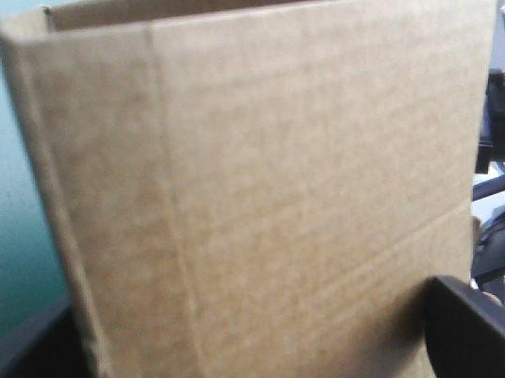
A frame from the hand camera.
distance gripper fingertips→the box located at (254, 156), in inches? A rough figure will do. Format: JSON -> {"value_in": 2}
